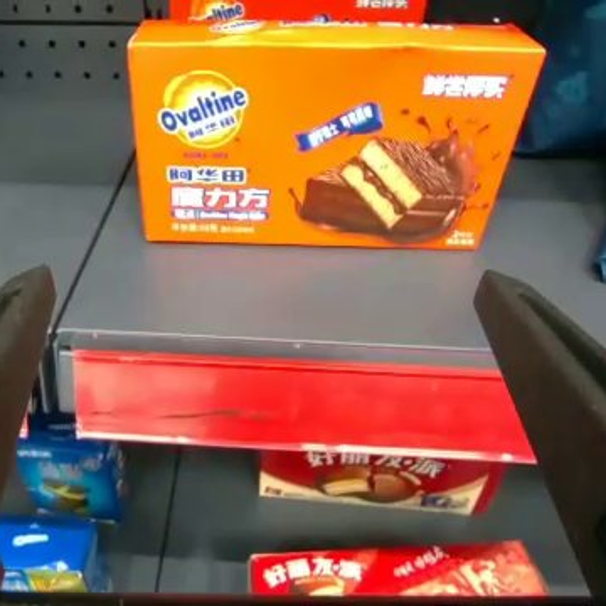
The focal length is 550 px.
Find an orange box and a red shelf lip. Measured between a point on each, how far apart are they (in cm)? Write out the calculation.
Orange box: at (327, 128), depth: about 26.2 cm
Red shelf lip: at (174, 398), depth: about 24.4 cm
Gap across the image: about 14.4 cm
Depth gap = 26.2 - 24.4 = 1.8 cm
Total distance = sqrt(gap across the image^2 + depth gap^2) = sqrt(14.4^2 + 1.8^2) = 14.5 cm
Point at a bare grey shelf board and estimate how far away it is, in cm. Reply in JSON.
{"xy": [234, 524], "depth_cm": 63.0}
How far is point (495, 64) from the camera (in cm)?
24.2
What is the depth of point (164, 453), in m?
0.691
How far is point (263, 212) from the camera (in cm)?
28.8
